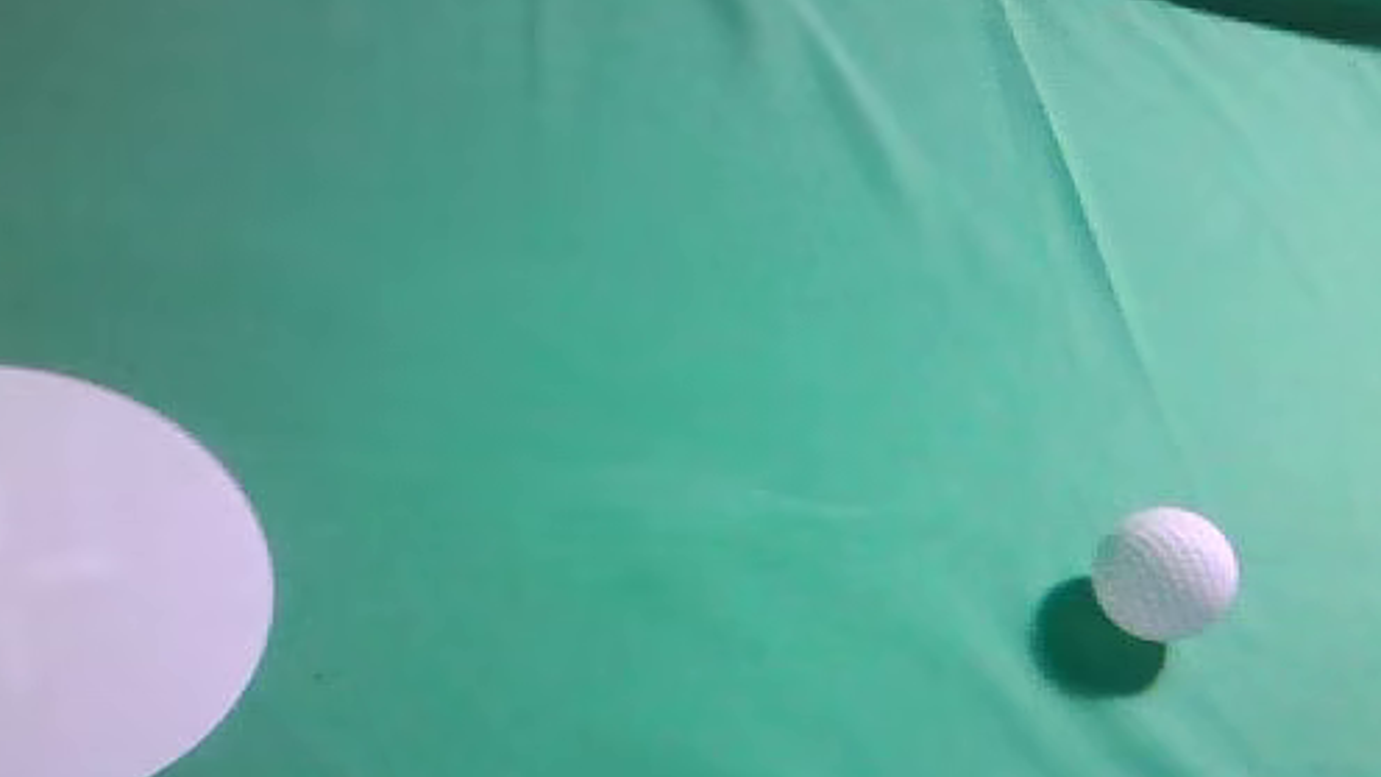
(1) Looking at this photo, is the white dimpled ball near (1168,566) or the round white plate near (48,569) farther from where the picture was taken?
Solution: I'd go with the white dimpled ball.
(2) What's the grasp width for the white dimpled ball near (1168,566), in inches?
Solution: That'd be about 1.5 in.
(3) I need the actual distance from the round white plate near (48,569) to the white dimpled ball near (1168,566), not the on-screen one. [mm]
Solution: Best guess: 291 mm.
